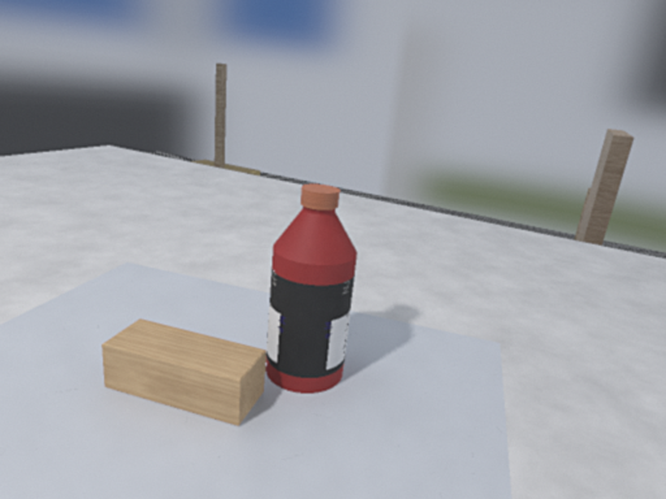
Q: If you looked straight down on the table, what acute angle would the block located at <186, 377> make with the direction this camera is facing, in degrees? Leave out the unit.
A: 76
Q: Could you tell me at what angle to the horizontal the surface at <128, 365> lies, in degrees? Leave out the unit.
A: 90
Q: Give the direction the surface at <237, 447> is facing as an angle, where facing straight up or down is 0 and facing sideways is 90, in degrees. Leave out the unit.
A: 0
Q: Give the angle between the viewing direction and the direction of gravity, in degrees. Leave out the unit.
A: 70
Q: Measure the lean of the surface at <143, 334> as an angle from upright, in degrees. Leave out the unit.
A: 90
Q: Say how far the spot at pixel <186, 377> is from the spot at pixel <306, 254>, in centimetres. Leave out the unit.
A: 12.5
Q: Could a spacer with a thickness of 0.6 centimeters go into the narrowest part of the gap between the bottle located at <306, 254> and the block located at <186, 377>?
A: yes
